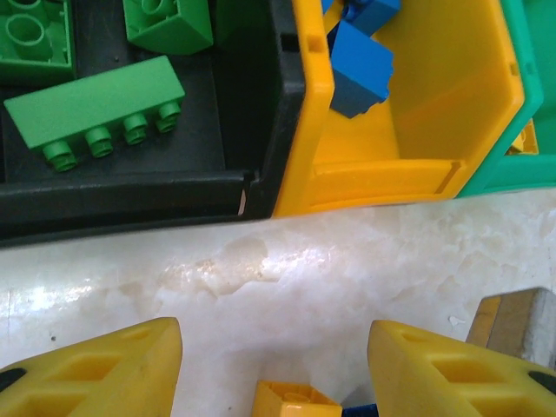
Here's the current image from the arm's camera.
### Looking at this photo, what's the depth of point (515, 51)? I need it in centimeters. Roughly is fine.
I'd estimate 17 centimeters.

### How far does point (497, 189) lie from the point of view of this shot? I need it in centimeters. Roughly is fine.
The camera is 22 centimeters from point (497, 189).

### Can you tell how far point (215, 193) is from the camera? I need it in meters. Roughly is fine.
Close to 0.14 meters.

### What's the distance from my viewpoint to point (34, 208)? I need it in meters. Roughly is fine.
I'd say 0.12 meters.

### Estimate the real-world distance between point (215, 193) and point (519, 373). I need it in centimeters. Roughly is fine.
Close to 11 centimeters.

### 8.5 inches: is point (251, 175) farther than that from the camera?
no

